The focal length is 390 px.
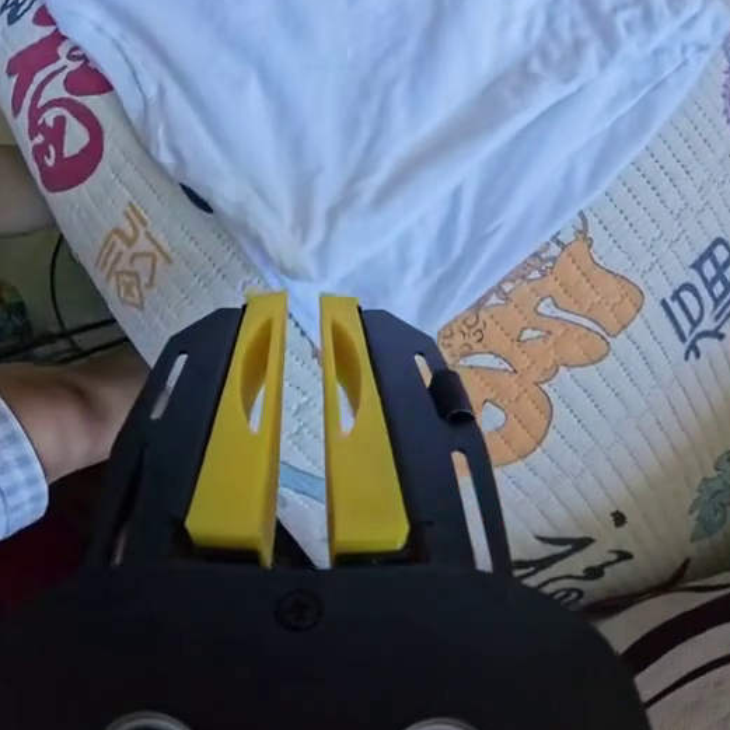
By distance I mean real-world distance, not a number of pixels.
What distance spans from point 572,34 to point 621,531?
0.333 metres

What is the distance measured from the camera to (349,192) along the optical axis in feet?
0.637

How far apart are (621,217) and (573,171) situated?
4.0cm

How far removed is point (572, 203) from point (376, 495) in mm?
200

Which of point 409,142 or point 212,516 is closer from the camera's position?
point 212,516

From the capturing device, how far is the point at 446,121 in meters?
0.179

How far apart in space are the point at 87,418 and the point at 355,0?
40.3 centimetres

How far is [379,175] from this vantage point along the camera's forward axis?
0.191 meters

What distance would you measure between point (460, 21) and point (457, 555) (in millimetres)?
242

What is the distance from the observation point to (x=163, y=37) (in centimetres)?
17.4

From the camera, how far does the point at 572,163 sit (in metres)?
0.185

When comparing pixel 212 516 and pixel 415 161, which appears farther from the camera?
pixel 415 161

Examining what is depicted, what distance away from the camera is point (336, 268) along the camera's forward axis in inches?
8.20

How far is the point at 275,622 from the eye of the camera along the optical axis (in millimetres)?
47

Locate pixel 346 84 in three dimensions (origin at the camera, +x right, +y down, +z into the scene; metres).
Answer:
(-0.005, -0.150, 0.178)

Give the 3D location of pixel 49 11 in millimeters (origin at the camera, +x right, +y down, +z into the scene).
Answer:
(-257, -290, 167)

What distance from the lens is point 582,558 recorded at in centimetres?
26.6

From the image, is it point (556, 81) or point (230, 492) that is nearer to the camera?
point (230, 492)

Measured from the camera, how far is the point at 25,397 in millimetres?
263

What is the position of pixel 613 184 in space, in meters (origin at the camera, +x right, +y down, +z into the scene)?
(0.147, -0.096, 0.188)

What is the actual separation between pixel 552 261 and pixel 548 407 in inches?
3.40
